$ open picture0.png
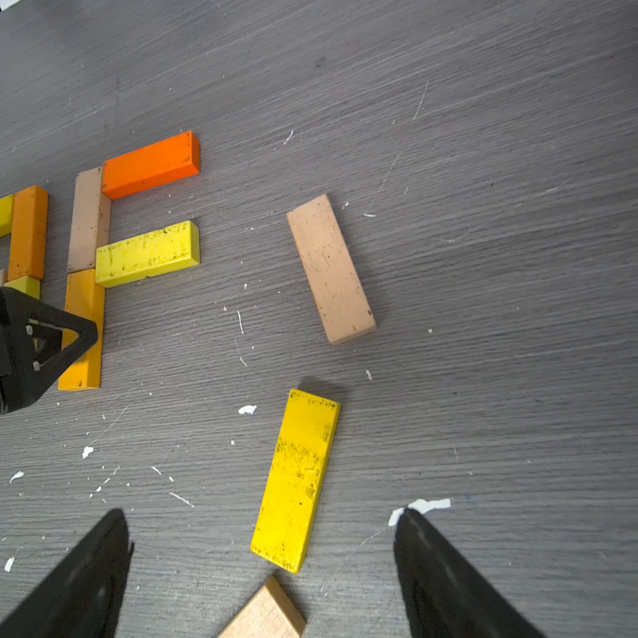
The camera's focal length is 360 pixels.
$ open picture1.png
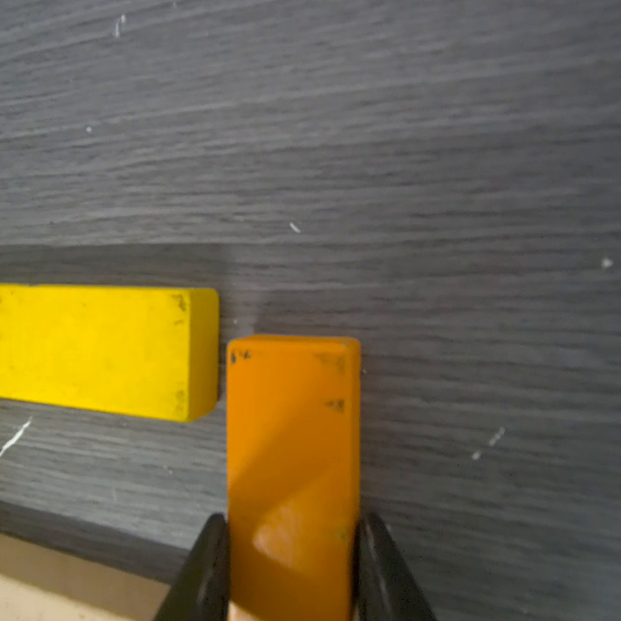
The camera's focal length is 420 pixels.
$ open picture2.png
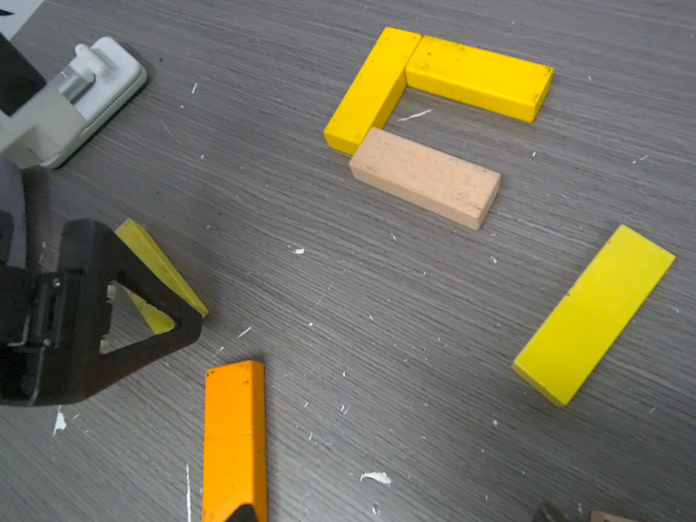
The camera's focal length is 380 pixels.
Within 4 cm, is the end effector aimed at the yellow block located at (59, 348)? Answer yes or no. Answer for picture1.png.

no

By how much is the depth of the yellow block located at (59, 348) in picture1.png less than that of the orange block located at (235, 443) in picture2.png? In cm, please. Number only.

9.4

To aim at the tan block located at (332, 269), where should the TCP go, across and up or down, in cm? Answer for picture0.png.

3.7 to the right / 1.5 up

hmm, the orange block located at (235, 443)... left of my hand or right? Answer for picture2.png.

left

